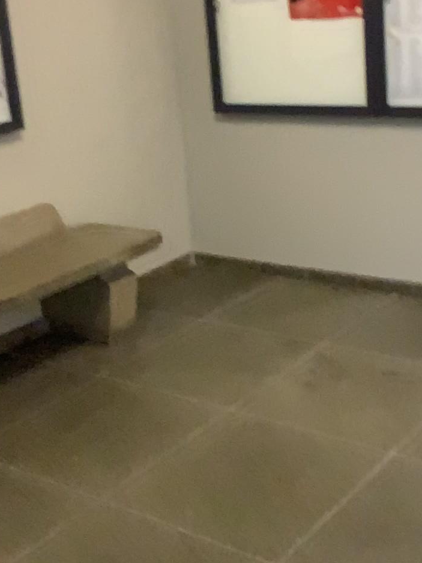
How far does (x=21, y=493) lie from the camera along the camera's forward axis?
3185 millimetres

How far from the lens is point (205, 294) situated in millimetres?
4871

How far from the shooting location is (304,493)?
3028 millimetres

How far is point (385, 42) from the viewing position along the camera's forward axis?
4268mm

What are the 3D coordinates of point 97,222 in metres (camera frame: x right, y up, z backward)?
(-0.57, 0.30, -4.80)

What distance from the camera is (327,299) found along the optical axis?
4.64 metres

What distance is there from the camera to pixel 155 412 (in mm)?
3678

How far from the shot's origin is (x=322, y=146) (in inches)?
184

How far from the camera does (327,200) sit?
187 inches

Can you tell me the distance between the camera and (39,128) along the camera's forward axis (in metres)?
4.44

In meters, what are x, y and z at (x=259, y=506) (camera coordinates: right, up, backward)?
(0.15, -0.68, -2.98)
